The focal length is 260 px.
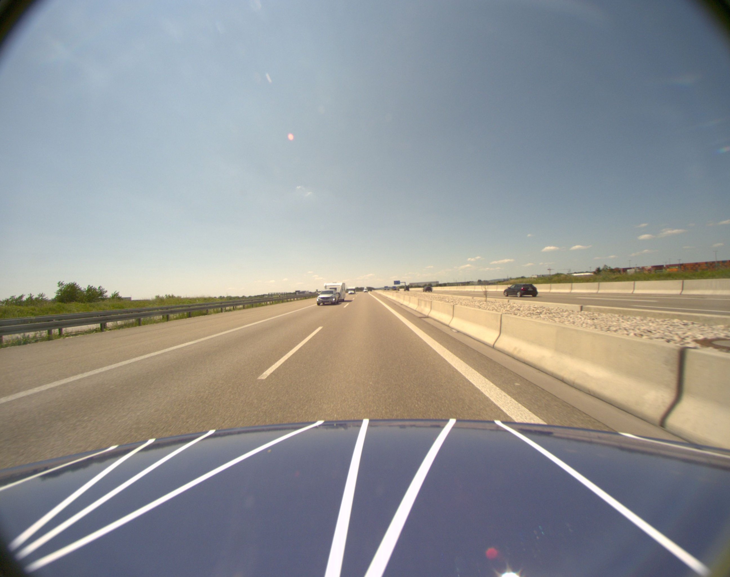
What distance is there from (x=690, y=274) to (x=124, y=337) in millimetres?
39794

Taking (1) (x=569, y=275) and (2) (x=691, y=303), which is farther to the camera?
(1) (x=569, y=275)

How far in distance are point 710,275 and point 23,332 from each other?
41.7 metres

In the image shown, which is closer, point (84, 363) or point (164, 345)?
point (84, 363)

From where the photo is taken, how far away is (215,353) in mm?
7218

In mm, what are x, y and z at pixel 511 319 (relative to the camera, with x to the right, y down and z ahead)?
(3792, 730, 6710)

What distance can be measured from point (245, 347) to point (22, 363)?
5690mm

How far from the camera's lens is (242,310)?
79.9ft

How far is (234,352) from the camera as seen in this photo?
727cm

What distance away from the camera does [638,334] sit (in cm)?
451

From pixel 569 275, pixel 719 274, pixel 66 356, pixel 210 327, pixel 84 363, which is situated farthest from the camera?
pixel 569 275

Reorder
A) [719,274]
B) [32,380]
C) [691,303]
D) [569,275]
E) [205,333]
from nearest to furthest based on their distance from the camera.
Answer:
[32,380], [205,333], [691,303], [719,274], [569,275]

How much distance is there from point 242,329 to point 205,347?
3.61m

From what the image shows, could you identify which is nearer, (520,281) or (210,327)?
(210,327)

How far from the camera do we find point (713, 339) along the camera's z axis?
3.89 meters

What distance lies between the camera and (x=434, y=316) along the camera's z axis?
11985 millimetres

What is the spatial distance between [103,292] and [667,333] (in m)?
114

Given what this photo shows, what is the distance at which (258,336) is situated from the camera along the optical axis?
9.59 metres

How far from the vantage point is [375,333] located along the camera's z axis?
9.39m

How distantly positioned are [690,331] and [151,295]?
151ft

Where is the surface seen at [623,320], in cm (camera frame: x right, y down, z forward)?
(553, 63, 551)

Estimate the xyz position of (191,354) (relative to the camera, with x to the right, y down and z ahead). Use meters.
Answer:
(-4.87, 1.76, 7.13)

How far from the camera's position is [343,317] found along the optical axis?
15.0 metres
